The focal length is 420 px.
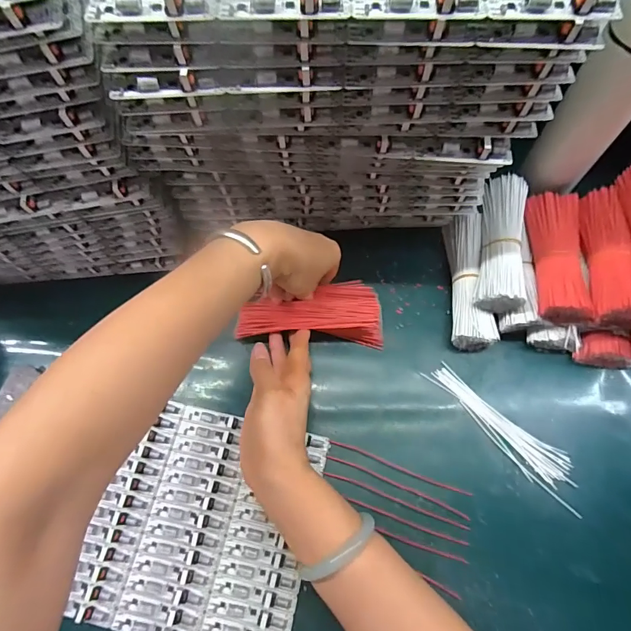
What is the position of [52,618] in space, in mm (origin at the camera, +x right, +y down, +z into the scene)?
(-127, 147, 203)

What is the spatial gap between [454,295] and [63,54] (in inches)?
15.18

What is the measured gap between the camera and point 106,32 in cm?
24.9

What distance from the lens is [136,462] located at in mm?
405

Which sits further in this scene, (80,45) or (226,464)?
(226,464)

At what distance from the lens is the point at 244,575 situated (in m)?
0.376

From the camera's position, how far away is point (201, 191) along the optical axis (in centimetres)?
40.8

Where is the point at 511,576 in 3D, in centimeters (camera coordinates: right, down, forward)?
(17.2, 22.9, 36.9)

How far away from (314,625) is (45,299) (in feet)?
1.561

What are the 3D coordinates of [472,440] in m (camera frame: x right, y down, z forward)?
(0.153, 0.122, 0.410)

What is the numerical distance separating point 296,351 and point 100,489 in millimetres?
194

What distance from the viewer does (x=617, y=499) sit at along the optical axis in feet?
1.286

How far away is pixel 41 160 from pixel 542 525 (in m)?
0.524

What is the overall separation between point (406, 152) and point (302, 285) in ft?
0.447

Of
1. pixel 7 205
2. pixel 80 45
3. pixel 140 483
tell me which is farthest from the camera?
pixel 140 483

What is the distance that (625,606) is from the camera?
14.32 inches

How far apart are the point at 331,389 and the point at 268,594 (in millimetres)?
189

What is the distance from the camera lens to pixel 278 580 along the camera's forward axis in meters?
0.366

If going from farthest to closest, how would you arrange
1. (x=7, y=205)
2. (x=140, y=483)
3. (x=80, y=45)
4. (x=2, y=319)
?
1. (x=2, y=319)
2. (x=140, y=483)
3. (x=7, y=205)
4. (x=80, y=45)

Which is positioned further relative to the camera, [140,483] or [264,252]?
[140,483]

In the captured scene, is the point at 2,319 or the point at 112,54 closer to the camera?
the point at 112,54

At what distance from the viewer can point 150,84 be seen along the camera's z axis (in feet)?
0.871

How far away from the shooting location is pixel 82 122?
0.298 metres
